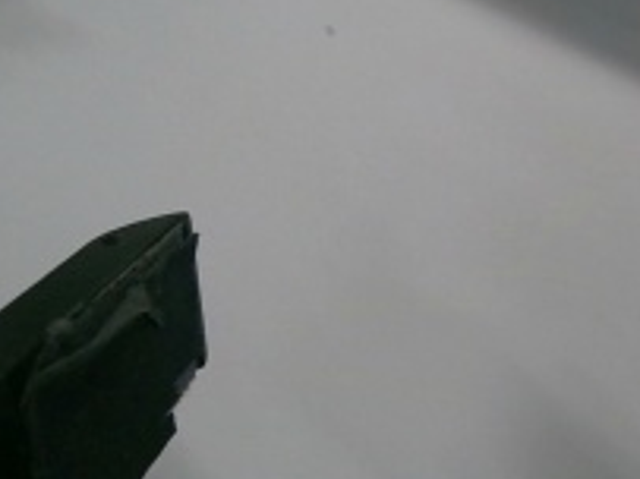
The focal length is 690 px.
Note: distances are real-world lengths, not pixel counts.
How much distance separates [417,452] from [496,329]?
0.036 meters

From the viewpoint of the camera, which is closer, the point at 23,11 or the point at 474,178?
the point at 474,178

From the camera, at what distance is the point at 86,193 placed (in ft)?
0.756

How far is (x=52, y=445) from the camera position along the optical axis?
0.067 metres

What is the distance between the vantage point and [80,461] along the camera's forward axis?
0.070 metres

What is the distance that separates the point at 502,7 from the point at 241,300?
0.456 feet

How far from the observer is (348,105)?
0.744 ft

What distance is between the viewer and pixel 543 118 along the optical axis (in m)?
0.204

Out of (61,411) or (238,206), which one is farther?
(238,206)

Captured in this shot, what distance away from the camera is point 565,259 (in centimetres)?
17.6

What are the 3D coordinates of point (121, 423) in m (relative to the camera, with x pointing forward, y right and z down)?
(0.076, -0.020, 0.019)

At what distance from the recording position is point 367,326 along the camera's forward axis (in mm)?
180

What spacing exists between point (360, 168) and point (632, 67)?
0.094m

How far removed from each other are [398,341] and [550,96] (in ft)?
0.312

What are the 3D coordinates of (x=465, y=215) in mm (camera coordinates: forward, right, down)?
(191, 41, -7)

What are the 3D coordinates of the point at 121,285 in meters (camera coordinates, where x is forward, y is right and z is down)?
(0.077, -0.020, 0.005)

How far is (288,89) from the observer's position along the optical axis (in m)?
0.238

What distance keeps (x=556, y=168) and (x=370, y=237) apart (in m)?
0.058

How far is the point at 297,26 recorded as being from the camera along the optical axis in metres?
0.256

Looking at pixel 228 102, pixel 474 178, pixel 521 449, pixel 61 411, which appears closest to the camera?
pixel 61 411

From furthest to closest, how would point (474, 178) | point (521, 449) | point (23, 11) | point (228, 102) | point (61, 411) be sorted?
point (23, 11)
point (228, 102)
point (474, 178)
point (521, 449)
point (61, 411)

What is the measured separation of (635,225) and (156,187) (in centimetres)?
14.4

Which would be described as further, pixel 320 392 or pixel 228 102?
pixel 228 102
